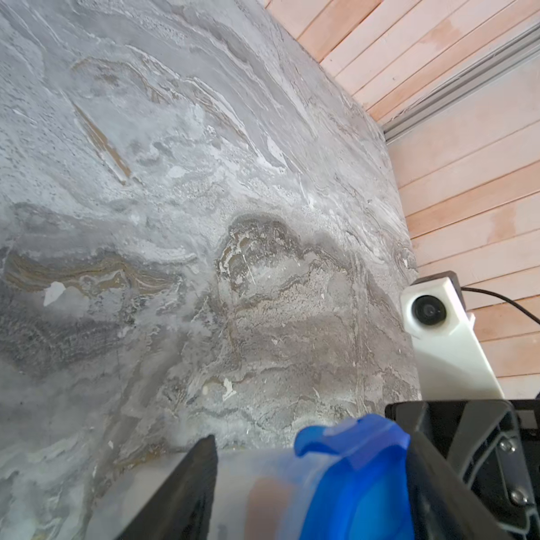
gripper-frame offset to the blue lid: right by 2.0 centimeters, down by 0.7 centimeters, back by 0.8 centimeters
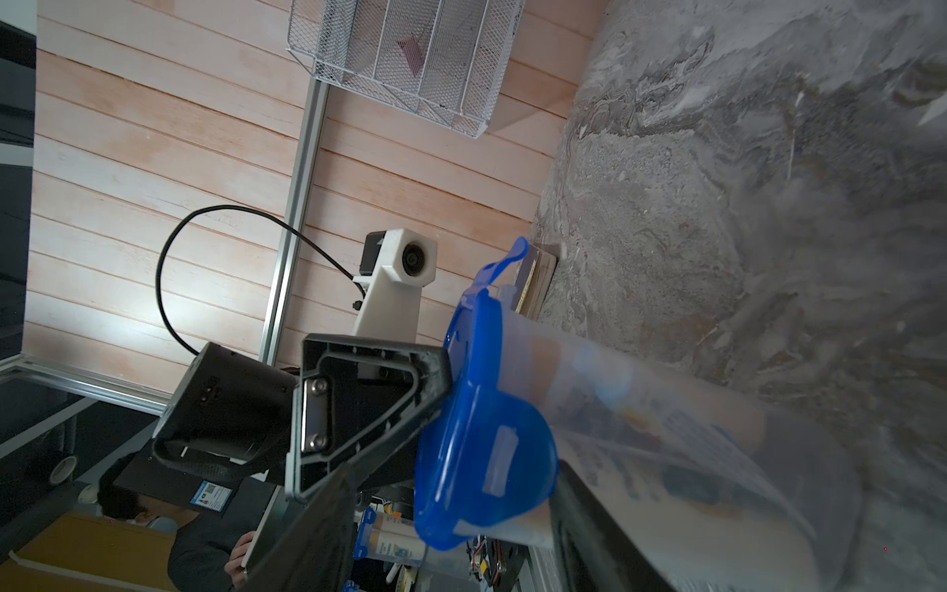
gripper-frame offset to the blue lid at (488, 465): right by 0.9 centimeters, up by 0.8 centimeters, back by 0.2 centimeters
